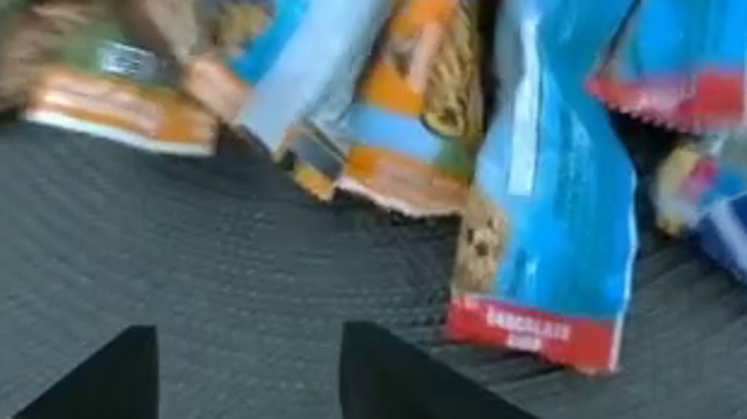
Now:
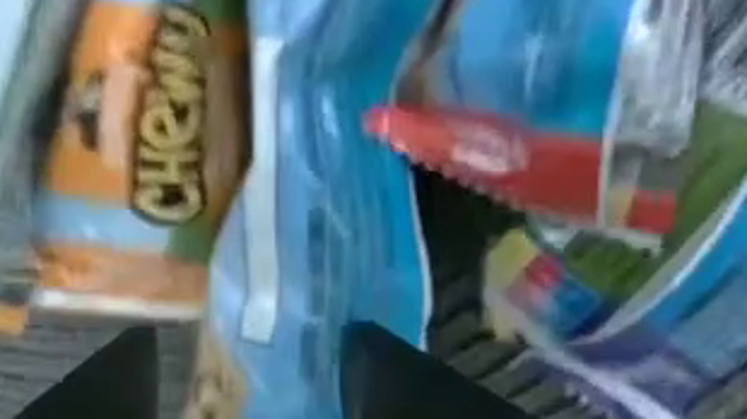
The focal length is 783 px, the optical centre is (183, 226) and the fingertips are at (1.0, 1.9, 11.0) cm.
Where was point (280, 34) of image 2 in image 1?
[529, 23]
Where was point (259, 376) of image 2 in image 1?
[523, 220]
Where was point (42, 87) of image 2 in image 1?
[374, 38]
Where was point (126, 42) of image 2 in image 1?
[439, 12]
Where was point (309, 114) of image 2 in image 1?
[550, 70]
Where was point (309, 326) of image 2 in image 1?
[560, 185]
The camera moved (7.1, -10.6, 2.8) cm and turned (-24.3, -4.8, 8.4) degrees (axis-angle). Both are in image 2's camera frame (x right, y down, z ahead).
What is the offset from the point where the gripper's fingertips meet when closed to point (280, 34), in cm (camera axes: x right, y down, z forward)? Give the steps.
Same point in image 1: (529, 23)
Lens distortion: small
With the camera's turn undone = (529, 23) rotated by (24.3, 4.8, -8.4) degrees = (645, -505)
Disparity in y = -505 - 34 = -539 px
Pixels from centre = -505 - 226 = -731 px
Depth = (focal length · move down - pixels from centre · move ahead) / disparity = (783 · (-10.6) - (-731) · 2.8) / (-539) = (-8299.8 - (-2046.8)) / (-539) = -6253 / (-539) = 11.6 cm
Right of the camera = (x - centre x) · depth / focal length = (280 - 183) · 11.6 / 783 = 1.4 cm
Down from the camera = (y - centre y) · depth / focal length = (34 - 226) · 11.6 / 783 = -2.8 cm
From the fingertips = (right, down, depth) - fingertips = (1.4, -2.8, 11.6) - (1.0, 1.9, 11.0) = (0.4, -4.7, 0.6) cm
Would closing now pinch that exact spot? no
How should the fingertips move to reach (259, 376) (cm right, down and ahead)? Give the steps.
Same point in image 1: (523, 220)
Lens distortion: small
With the camera's turn undone = (523, 220) rotated by (24.3, 4.8, -8.4) degrees = (619, -209)
Disparity in y = -209 - 376 = -585 px
Pixels from centre = -209 - 226 = -435 px
Depth = (focal length · move down - pixels from centre · move ahead) / disparity = (783 · (-10.6) - (-435) · 2.8) / (-585) = (-8299.8 - (-1218)) / (-585) = -7081.8 / (-585) = 12.1 cm
Right of the camera = (x - centre x) · depth / focal length = (259 - 183) · 12.1 / 783 = 1.2 cm
Down from the camera = (y - centre y) · depth / focal length = (376 - 226) · 12.1 / 783 = 2.3 cm
From the fingertips = (right, down, depth) - fingertips = (1.2, 2.3, 12.1) - (1.0, 1.9, 11.0) = (0.2, 0.4, 1.1) cm
Would closing now pinch that exact spot? maybe
